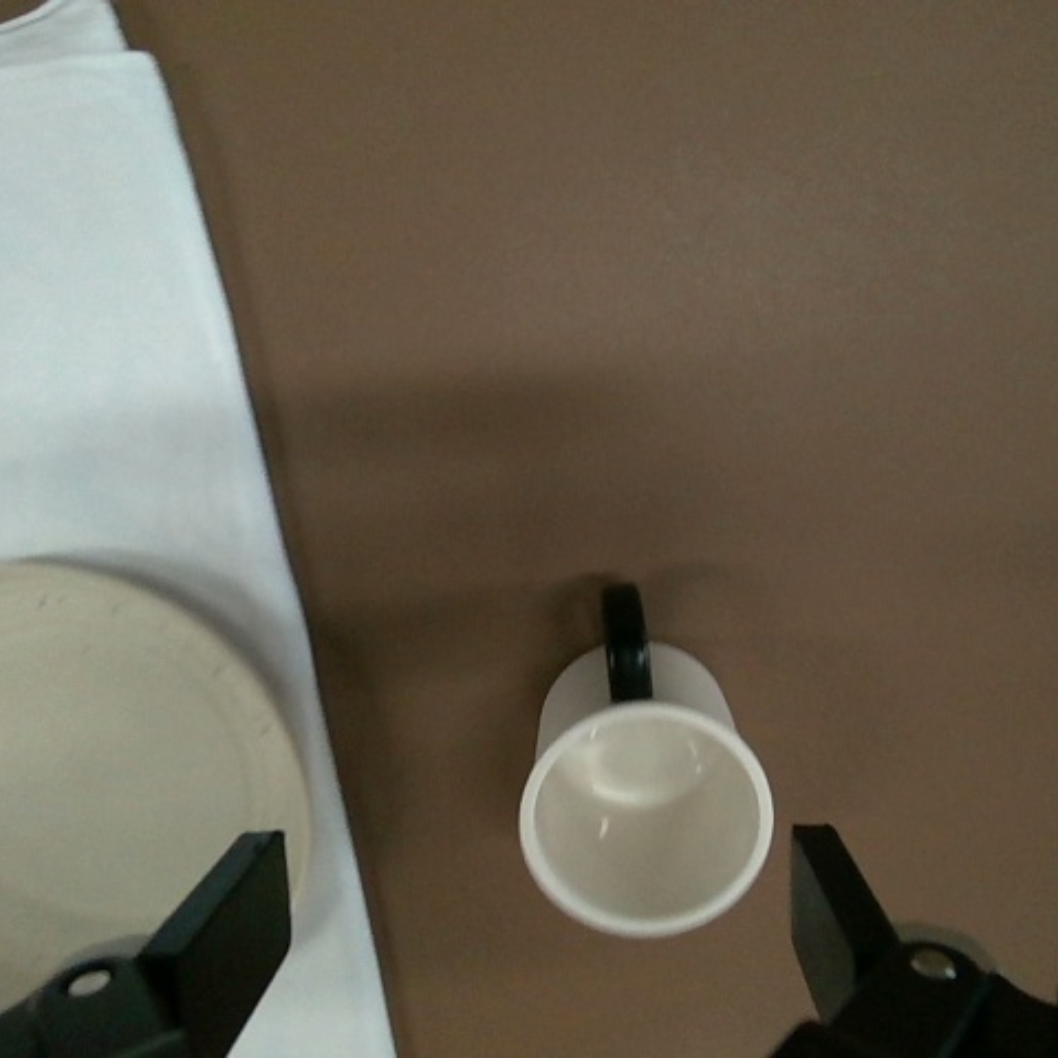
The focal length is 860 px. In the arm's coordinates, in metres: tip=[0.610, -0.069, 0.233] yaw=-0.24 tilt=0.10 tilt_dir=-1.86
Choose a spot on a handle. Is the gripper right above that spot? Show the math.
Handle: at (622, 616)
Spot straight below the gripper: (569, 557)
Error right in the picture ≈ 0.022 m
Error up in the picture ≈ -0.015 m
Picture right, in the arm's axes = (cos(yaw), sin(yaw)) = (cos(-0.24), sin(-0.24)) = (0.971, -0.238)
Picture up, in the arm's axes = (-sin(yaw), cos(yaw)) = (0.238, 0.971)
Move = error right × picture right + error up × picture up = 0.022 × (0.971, -0.238) + (-0.015) × (0.238, 0.971) = (0.018, -0.020) m
Target = tip + move = (0.610, -0.069) + (0.018, -0.020) = (0.628, -0.089) m
Length of the move = √(0.018² + (-0.020)²) = 0.027 m
Lined up (within 0.02 m)? 0.027 ≥ 0.02, so no
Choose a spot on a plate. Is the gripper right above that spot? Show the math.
Plate: at (84, 743)
Spot straight below the gripper: (569, 557)
Error right in the picture ≈ -0.226 m
Error up in the picture ≈ -0.082 m
Picture right, in the arm's axes = (cos(yaw), sin(yaw)) = (cos(-0.24), sin(-0.24)) = (0.971, -0.238)
Picture up, in the arm's axes = (-sin(yaw), cos(yaw)) = (0.238, 0.971)
Move = error right × picture right + error up × picture up = -0.226 × (0.971, -0.238) + (-0.082) × (0.238, 0.971) = (-0.239, -0.026) m
Target = tip + move = (0.610, -0.069) + (-0.239, -0.026) = (0.371, -0.095) m
Length of the move = √((-0.239)² + (-0.026)²) = 0.240 m
Lined up (within 0.02 m)? 0.240 ≥ 0.02, so no
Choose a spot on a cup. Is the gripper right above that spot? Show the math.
Cup: at (646, 799)
Spot straight below the gripper: (569, 557)
Error right in the picture ≈ 0.033 m
Error up in the picture ≈ -0.114 m
Picture right, in the arm's axes = (cos(yaw), sin(yaw)) = (cos(-0.24), sin(-0.24)) = (0.971, -0.238)
Picture up, in the arm's axes = (-sin(yaw), cos(yaw)) = (0.238, 0.971)
Move = error right × picture right + error up × picture up = 0.033 × (0.971, -0.238) + (-0.114) × (0.238, 0.971) = (0.005, -0.119) m
Target = tip + move = (0.610, -0.069) + (0.005, -0.119) = (0.615, -0.188) m
Length of the move = √(0.005² + (-0.119)²) = 0.119 m
Lined up (within 0.02 m)? 0.119 ≥ 0.02, so no
